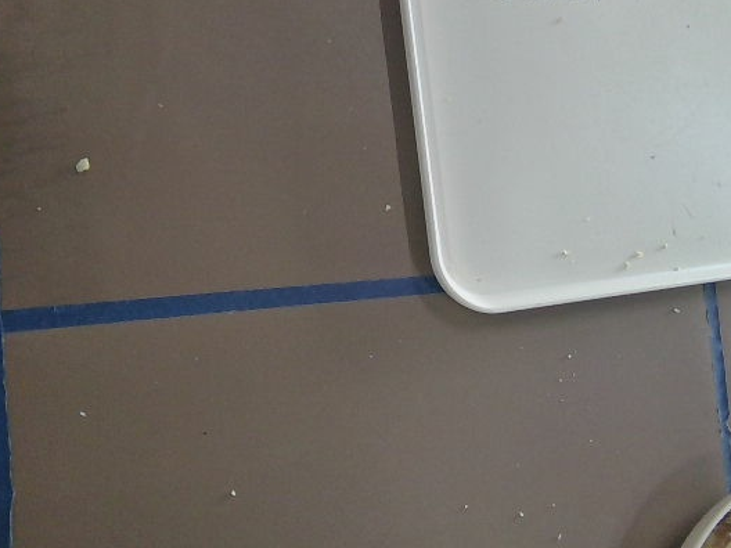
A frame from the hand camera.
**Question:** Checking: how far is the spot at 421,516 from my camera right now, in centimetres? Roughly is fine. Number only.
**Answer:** 33

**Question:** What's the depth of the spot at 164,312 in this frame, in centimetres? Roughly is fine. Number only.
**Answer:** 30

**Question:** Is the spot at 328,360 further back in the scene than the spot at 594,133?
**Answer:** no

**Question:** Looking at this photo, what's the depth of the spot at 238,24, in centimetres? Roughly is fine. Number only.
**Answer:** 32

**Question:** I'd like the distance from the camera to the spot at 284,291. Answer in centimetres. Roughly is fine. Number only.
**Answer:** 32

